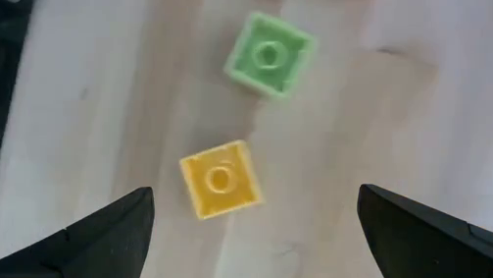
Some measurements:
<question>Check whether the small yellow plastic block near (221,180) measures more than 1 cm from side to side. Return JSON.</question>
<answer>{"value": true}</answer>
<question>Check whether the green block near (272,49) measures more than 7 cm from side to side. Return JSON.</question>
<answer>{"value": false}</answer>
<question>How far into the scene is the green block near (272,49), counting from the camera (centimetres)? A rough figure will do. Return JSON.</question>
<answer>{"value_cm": 16}</answer>
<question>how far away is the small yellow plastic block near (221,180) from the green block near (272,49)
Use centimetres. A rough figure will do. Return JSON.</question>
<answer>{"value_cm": 7}</answer>
